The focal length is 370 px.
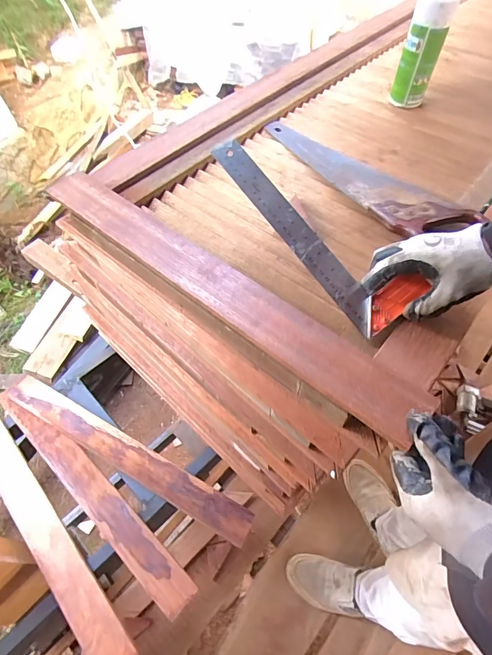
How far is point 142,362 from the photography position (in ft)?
2.430

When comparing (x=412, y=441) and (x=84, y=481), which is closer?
(x=412, y=441)

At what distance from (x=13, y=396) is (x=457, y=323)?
882 millimetres

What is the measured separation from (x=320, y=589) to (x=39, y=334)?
1.817 meters

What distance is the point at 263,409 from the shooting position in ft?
1.600

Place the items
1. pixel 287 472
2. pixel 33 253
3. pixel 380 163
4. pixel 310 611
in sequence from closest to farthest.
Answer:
pixel 287 472 < pixel 380 163 < pixel 310 611 < pixel 33 253

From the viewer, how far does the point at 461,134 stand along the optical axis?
0.696 meters

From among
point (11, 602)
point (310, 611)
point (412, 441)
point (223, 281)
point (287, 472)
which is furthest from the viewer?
point (310, 611)

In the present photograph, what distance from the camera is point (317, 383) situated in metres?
0.385

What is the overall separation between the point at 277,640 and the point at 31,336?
1838 millimetres

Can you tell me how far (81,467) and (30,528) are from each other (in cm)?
13.3

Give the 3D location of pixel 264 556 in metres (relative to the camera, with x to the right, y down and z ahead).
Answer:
(0.049, 0.623, 1.020)

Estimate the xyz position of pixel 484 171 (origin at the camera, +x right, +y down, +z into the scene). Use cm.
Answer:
(39.3, -25.7, 62.2)

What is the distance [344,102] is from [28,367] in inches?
71.29

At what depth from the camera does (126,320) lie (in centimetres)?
64.3

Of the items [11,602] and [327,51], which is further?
[327,51]

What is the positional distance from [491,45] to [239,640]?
156.5 cm

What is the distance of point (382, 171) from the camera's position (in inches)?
24.60

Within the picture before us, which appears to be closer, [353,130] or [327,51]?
[353,130]

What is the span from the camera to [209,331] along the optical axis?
492 millimetres

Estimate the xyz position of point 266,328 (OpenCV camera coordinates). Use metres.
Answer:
(0.023, 0.001, 0.420)

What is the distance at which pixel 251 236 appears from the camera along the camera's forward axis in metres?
0.553

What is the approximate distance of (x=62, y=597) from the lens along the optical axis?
0.637 metres
